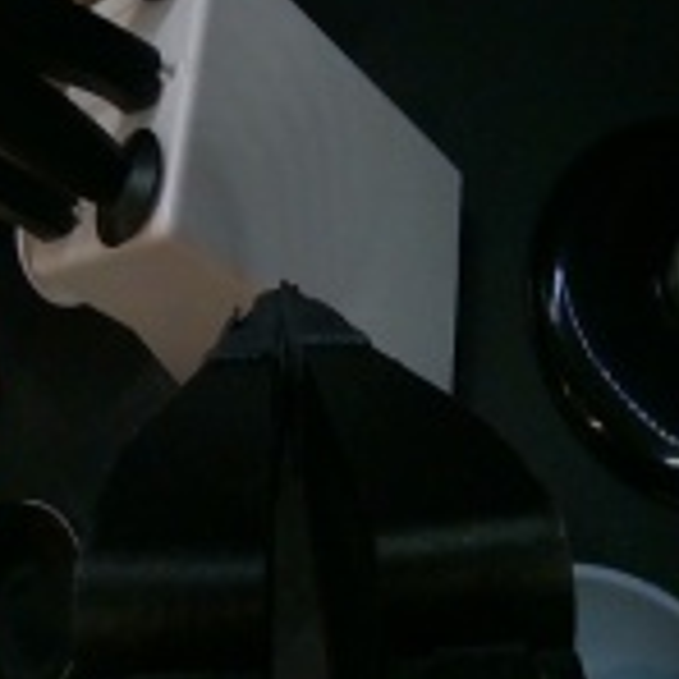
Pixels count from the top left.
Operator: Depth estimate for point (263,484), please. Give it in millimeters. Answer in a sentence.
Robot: I'd estimate 84 millimetres.
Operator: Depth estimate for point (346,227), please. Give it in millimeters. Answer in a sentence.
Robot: I'd estimate 232 millimetres.
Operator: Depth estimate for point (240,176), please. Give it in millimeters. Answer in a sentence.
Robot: I'd estimate 195 millimetres.
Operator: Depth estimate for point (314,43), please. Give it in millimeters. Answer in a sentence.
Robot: I'd estimate 224 millimetres.
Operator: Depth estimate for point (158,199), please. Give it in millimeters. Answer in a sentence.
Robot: I'd estimate 175 millimetres.
